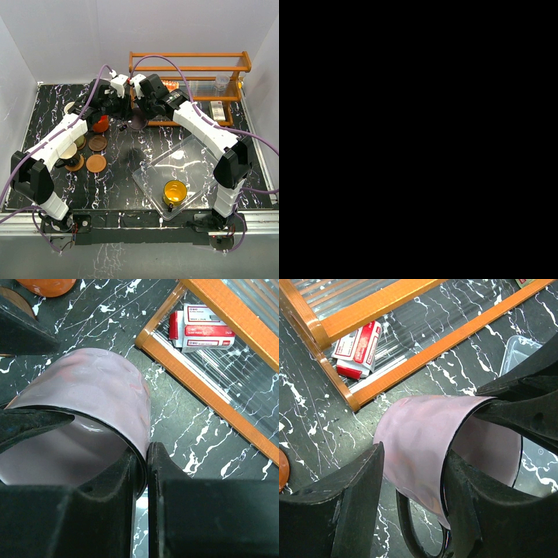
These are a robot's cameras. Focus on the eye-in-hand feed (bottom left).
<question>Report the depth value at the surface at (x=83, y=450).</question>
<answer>Looks like 17.9 cm.</answer>
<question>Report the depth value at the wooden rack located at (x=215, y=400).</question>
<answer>Looks like 32.4 cm.</answer>
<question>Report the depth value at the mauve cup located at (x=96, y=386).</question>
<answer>Looks like 12.3 cm.</answer>
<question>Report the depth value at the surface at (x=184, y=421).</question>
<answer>Looks like 35.1 cm.</answer>
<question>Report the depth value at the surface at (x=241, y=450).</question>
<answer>Looks like 36.0 cm.</answer>
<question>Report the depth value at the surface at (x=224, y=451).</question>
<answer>Looks like 35.9 cm.</answer>
